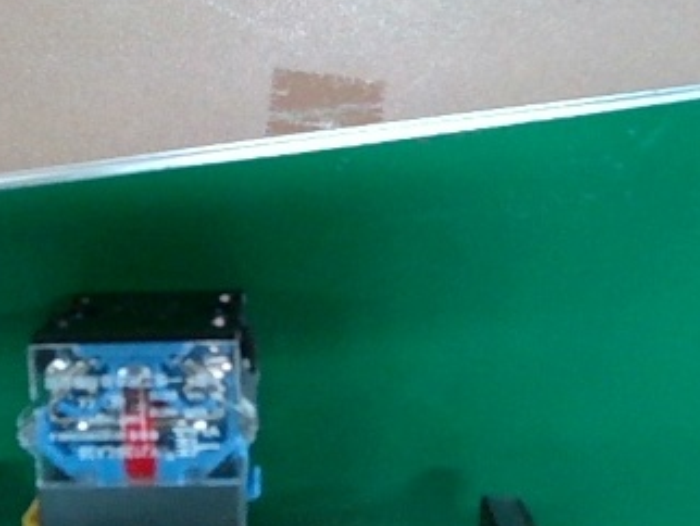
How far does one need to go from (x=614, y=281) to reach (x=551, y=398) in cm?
2.5

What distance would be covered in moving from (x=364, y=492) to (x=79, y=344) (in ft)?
0.21

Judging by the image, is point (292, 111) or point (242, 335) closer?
point (242, 335)

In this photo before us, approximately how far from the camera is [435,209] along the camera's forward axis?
153 millimetres

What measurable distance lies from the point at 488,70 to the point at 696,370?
3.70 inches

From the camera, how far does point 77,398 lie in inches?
5.15

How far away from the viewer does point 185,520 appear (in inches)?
5.27

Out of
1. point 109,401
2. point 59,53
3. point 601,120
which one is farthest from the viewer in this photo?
point 59,53

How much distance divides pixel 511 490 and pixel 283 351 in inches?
2.03

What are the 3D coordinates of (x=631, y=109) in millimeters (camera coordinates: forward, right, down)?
(152, 50, -28)

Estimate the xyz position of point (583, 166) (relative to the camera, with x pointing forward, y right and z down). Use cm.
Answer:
(15.4, 4.2, -1.8)

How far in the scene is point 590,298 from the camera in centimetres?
15.9

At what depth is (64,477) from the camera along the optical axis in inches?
5.19

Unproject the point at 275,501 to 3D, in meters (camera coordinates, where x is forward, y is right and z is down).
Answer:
(0.162, -0.014, 0.045)

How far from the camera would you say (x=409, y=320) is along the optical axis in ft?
0.52

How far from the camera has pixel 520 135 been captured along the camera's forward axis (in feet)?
0.50

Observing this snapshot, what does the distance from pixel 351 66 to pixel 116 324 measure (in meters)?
0.11

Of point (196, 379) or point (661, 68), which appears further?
point (661, 68)

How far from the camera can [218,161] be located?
0.488ft

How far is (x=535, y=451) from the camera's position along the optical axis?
0.16 m

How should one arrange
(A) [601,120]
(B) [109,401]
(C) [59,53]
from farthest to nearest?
(C) [59,53]
(A) [601,120]
(B) [109,401]

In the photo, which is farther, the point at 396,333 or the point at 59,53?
the point at 59,53
